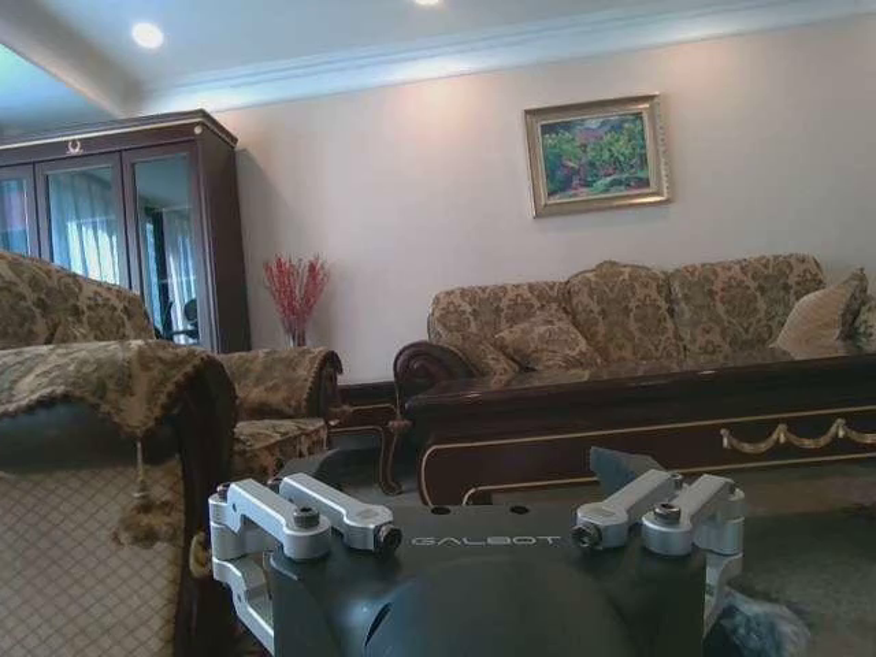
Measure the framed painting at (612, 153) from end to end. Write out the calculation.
Real span ≈ 78.4 cm
Edge pixels: (529, 164), (664, 147)
Span in the image = sqrt((664 - 529)^2 + (164 - 147)^2) = 136 px
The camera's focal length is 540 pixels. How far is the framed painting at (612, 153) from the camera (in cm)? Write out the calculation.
Distance = focal length * real span / span in the image = 540 * 78.4 / 136 = 311.3 cm
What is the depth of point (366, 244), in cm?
328.7
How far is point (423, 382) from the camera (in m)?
2.281
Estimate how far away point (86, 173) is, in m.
3.027
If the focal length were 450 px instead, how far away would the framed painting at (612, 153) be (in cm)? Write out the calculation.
Distance = focal length * real span / span in the image = 450 * 78.4 / 136 = 259.4 cm
